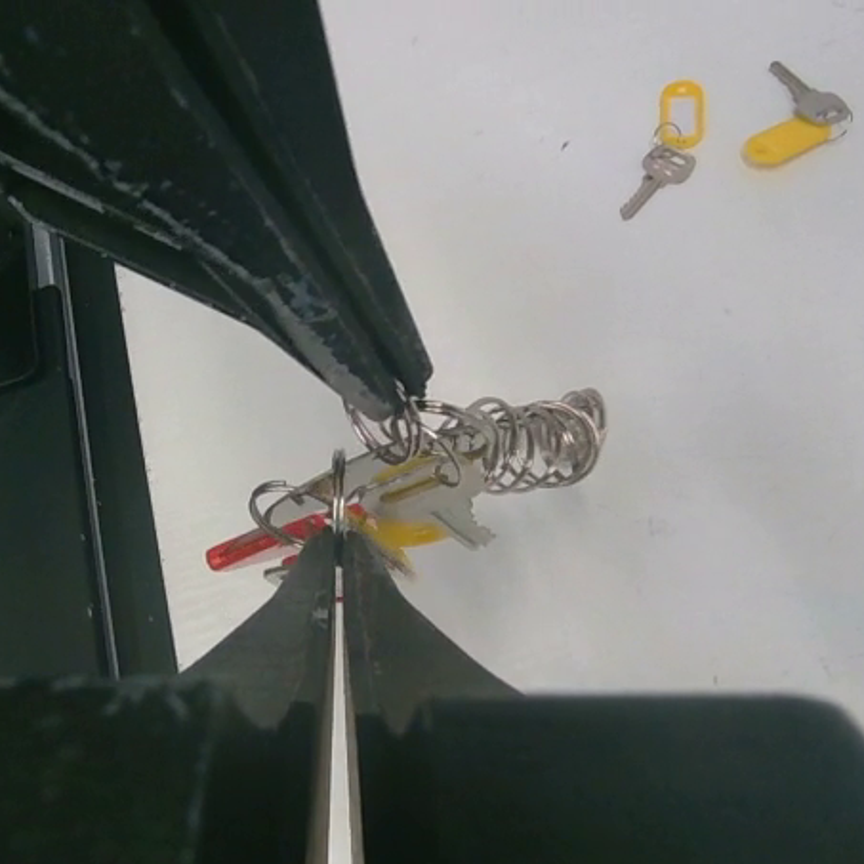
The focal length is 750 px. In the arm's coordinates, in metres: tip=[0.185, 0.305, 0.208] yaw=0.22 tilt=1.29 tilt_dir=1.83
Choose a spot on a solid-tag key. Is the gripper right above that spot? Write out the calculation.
Solid-tag key: pixel (668, 166)
Going straight down, the gripper lands at: (418, 681)
Offset right in the image ≈ 0.148 m
Offset up in the image ≈ 0.264 m
Image right, in the arm's axes = (cos(yaw), sin(yaw)) = (cos(0.22), sin(0.22)) = (0.976, 0.218)
Image up, in the arm's axes = (-sin(yaw), cos(yaw)) = (-0.218, 0.976)
Move = offset right × image right + offset up × image up = 0.148 × (0.976, 0.218) + 0.264 × (-0.218, 0.976) = (0.087, 0.290) m
Target = tip + move = (0.185, 0.305) + (0.087, 0.290) = (0.272, 0.595) m
Length of the move = √(0.087² + 0.290²) = 0.303 m
Lined up (within 0.02 m)? 0.303 ≥ 0.02, so no
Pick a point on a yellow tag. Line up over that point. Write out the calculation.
Yellow tag: pixel (773, 147)
Going straight down, the gripper lands at: (418, 681)
Offset right in the image ≈ 0.201 m
Offset up in the image ≈ 0.266 m
Image right, in the arm's axes = (cos(yaw), sin(yaw)) = (cos(0.22), sin(0.22)) = (0.976, 0.218)
Image up, in the arm's axes = (-sin(yaw), cos(yaw)) = (-0.218, 0.976)
Move = offset right × image right + offset up × image up = 0.201 × (0.976, 0.218) + 0.266 × (-0.218, 0.976) = (0.138, 0.303) m
Target = tip + move = (0.185, 0.305) + (0.138, 0.303) = (0.323, 0.608) m
Length of the move = √(0.138² + 0.303²) = 0.333 m
Lined up to begin with (within 0.02 m)? 0.333 ≥ 0.02, so no
